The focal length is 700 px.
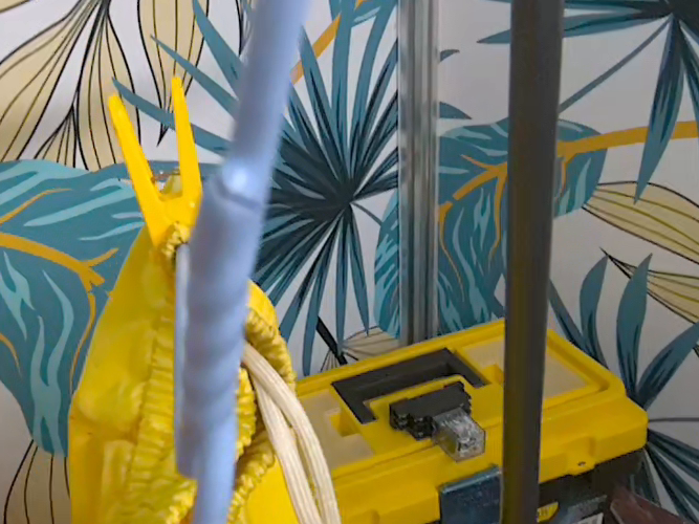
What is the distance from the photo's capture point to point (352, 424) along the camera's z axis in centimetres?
64.0

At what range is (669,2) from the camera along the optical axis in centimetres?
67.5

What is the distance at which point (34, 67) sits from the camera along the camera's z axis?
0.512 metres

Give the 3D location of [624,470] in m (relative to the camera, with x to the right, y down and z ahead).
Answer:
(0.238, 0.177, 0.698)

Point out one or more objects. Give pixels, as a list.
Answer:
- blue hanger [272,14]
- single yellow clothespin [165,188]

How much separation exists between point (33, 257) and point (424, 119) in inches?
19.44

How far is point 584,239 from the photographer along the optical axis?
2.654 feet

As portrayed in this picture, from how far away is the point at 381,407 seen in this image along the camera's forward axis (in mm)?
658

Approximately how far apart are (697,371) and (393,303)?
13.38 inches

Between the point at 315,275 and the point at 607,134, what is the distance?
0.322m

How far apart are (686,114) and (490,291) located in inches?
11.59

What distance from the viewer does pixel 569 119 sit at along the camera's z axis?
0.769 metres

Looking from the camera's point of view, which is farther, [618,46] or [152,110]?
[618,46]

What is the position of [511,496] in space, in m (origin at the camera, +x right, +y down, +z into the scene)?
(0.068, 0.098, 0.332)

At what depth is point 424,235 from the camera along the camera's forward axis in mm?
928

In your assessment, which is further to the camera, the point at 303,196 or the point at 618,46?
the point at 303,196

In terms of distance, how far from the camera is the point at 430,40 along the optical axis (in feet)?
2.720

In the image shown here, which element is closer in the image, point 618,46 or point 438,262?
point 618,46
